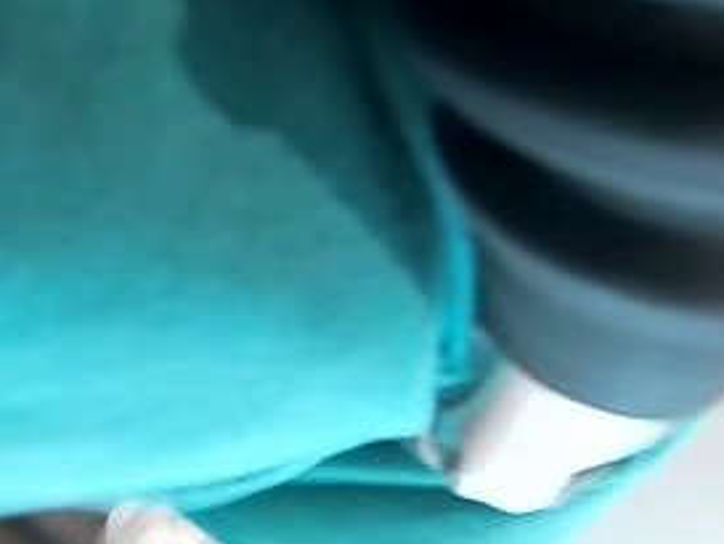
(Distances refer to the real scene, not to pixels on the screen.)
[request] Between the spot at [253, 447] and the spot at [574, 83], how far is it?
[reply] 55 millimeters
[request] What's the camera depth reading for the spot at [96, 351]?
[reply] 84 millimeters
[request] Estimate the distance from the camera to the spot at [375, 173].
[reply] 91 millimeters
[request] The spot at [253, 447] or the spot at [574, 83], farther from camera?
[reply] the spot at [253, 447]
